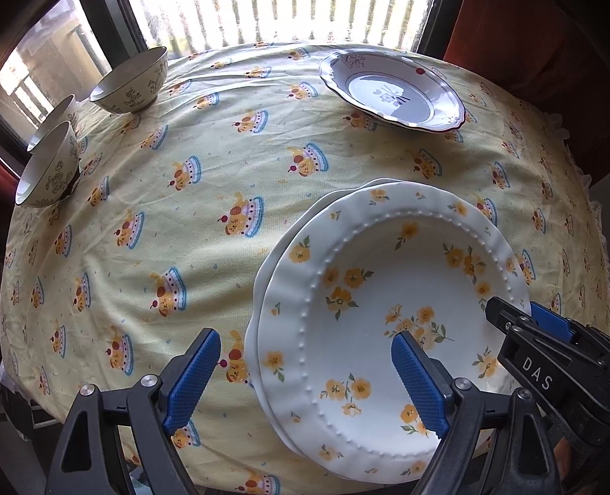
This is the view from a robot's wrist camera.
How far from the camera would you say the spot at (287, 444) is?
roughly 10.7 cm
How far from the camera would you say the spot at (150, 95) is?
roughly 22.7 cm
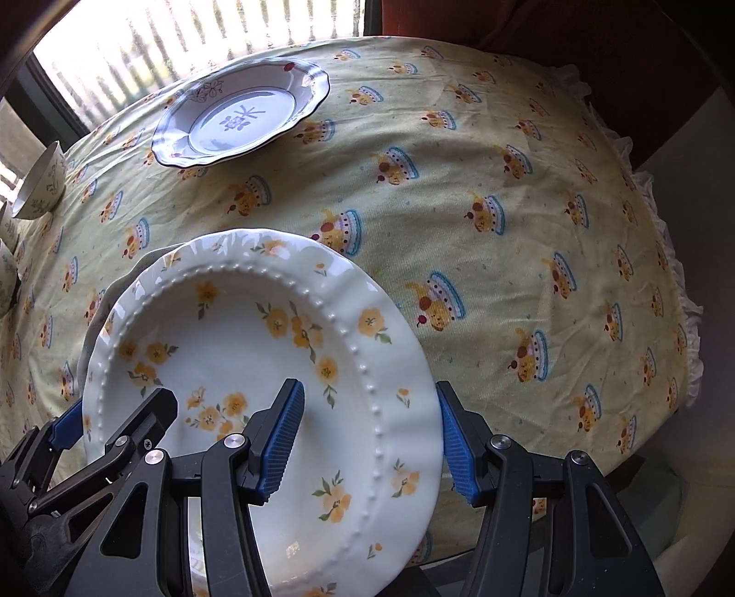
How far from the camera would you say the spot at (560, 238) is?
roughly 20.1 cm
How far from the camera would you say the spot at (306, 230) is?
roughly 18.8 cm
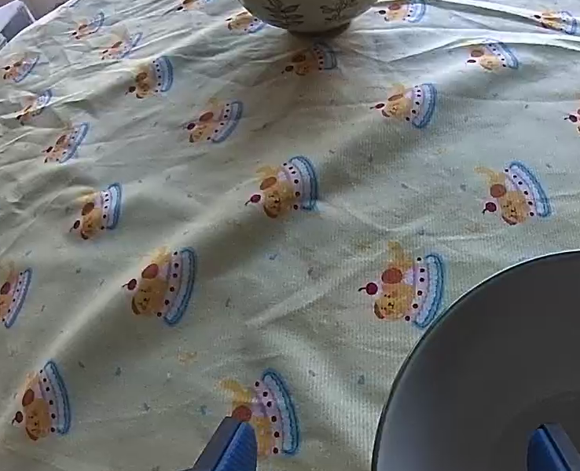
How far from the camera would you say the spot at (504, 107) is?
roughly 26.0 cm
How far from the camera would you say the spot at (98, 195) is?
roughly 28.2 cm
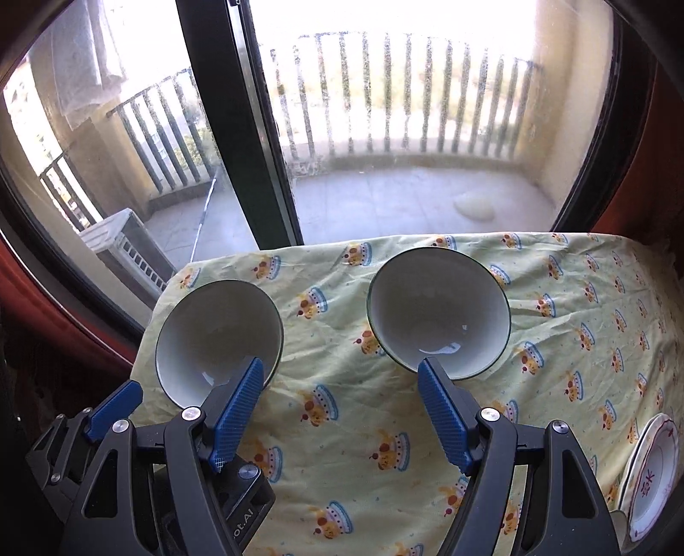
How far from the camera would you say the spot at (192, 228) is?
roughly 154.8 cm
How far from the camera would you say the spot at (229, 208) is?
roughly 160.1 cm
